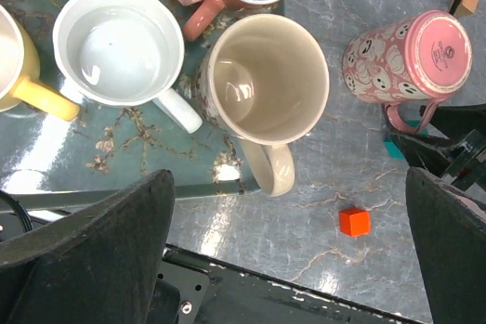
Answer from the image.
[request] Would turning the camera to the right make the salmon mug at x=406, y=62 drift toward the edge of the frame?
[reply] No.
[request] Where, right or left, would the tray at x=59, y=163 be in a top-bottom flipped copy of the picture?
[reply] Left.
